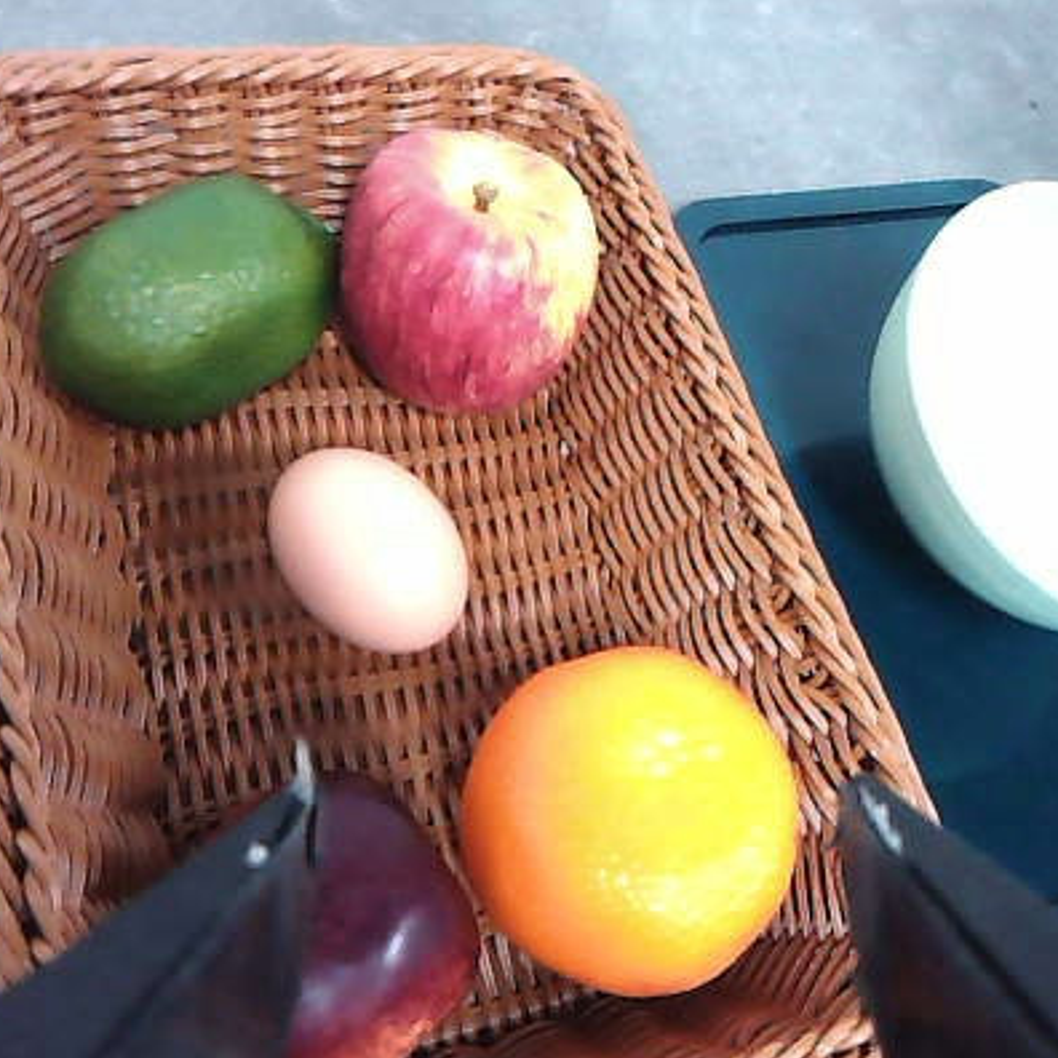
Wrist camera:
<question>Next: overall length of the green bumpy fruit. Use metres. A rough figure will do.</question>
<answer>0.08 m</answer>
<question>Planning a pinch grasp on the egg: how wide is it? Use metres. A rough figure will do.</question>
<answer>0.06 m</answer>
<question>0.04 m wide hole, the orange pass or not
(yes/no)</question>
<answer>No</answer>
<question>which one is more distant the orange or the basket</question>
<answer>The basket</answer>
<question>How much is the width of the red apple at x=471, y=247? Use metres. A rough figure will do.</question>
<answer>0.07 m</answer>
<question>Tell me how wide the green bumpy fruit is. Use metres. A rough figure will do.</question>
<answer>0.05 m</answer>
